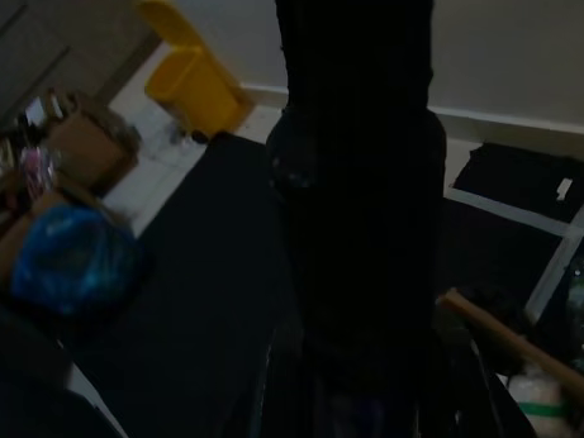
Depth of pixel (451, 331) from the viewer in mm?
=> 87
Can you tell me whether pixel (563, 225) or pixel (568, 422) is closer to the camera?
=> pixel (568, 422)
Estimate the real-world distance between pixel (350, 429) and pixel (509, 348). Give it in mm.
=> 777
Tell me the distance from the viewpoint to pixel (509, 348). Give it in mm.
=> 774
What's the z-distance of pixel (350, 429) from the camera in mm?
=> 88
ok so pixel (508, 310) and pixel (330, 352), which one is further away from the camera in this shot
=> pixel (508, 310)
